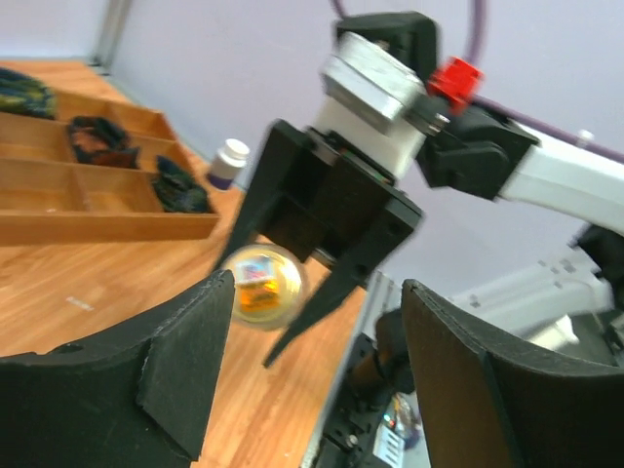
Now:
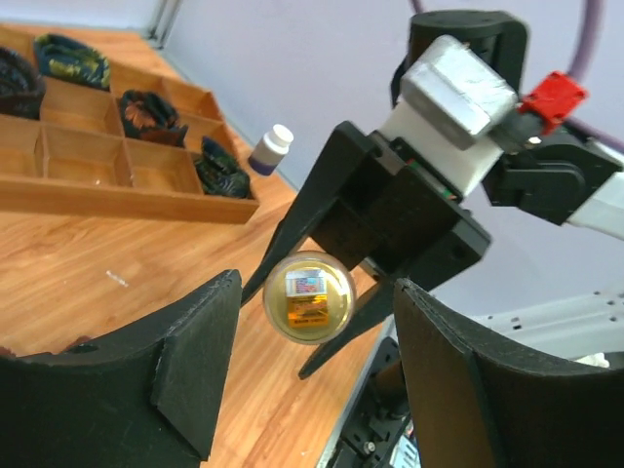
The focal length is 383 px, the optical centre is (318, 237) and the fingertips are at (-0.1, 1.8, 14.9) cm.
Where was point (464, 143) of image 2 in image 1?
[384, 127]
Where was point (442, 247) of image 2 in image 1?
[379, 225]
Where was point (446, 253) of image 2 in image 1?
[383, 230]
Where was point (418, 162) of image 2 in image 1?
[351, 151]
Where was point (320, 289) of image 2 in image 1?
[268, 273]
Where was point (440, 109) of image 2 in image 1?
[357, 98]
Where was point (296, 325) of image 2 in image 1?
[249, 309]
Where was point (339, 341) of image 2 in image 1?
[297, 326]
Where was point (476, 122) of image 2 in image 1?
[387, 106]
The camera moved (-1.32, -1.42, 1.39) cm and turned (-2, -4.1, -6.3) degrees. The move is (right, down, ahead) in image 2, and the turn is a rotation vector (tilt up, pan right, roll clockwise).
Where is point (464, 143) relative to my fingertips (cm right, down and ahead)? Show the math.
In image 1: (384, 127)
Lens distortion: small
Corrected for the turn = (384, 127) rotated by (2, 4.1, 6.3) degrees = (426, 120)
Shift in x = 426 - 464 = -38 px
Pixels from centre = 426 - 318 = 108 px
Depth = (focal length * move right - pixels from centre * move ahead) / shift = (383 * (-1.32) - 108 * 1.39) / (-38) = (-505.56 - 150.12) / (-38) = -655.68 / (-38) = 17.3 cm
Right of the camera = (x - centre x) * depth / focal length = (464 - 318) * 17.3 / 383 = 6.6 cm
Down from the camera = (y - centre y) * depth / focal length = (143 - 237) * 17.3 / 383 = -4.2 cm
Offset = (right, down, depth) - fingertips = (6.6, -4.2, 17.3) - (-0.1, 1.8, 14.9) = (6.7, -6.0, 2.4) cm
Between the fingers? no
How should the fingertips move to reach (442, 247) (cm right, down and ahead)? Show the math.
In image 1: (379, 225)
Lens distortion: small
Corrected for the turn = (379, 225) rotated by (2, 4.1, 6.3) degrees = (409, 220)
Shift in x = 409 - 442 = -33 px
Pixels from centre = 409 - 318 = 91 px
Depth = (focal length * move right - pixels from centre * move ahead) / shift = (383 * (-1.32) - 91 * 1.39) / (-33) = (-505.56 - 126.49) / (-33) = -632.05 / (-33) = 19.2 cm
Right of the camera = (x - centre x) * depth / focal length = (442 - 318) * 19.2 / 383 = 6.2 cm
Down from the camera = (y - centre y) * depth / focal length = (247 - 237) * 19.2 / 383 = 0.5 cm
Offset = (right, down, depth) - fingertips = (6.2, 0.5, 19.2) - (-0.1, 1.8, 14.9) = (6.3, -1.3, 4.3) cm
Between the fingers? no
